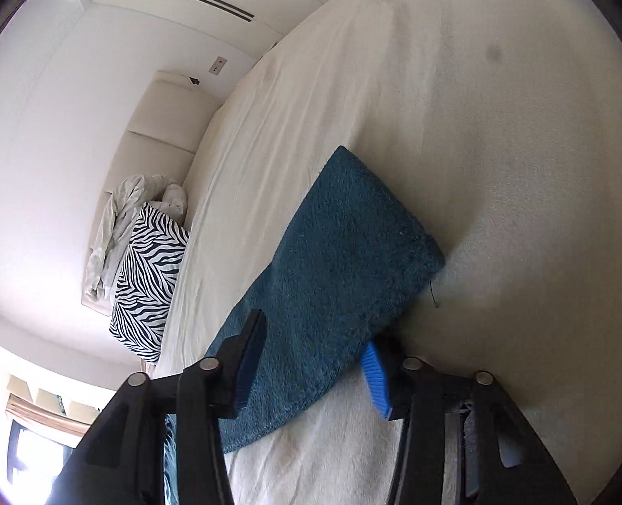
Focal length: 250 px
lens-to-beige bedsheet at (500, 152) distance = 83mm
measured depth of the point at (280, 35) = 1236mm
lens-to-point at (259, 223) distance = 254mm
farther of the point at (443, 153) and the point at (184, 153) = The point at (184, 153)
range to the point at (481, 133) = 91mm
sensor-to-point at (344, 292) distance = 130mm
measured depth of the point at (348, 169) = 147mm
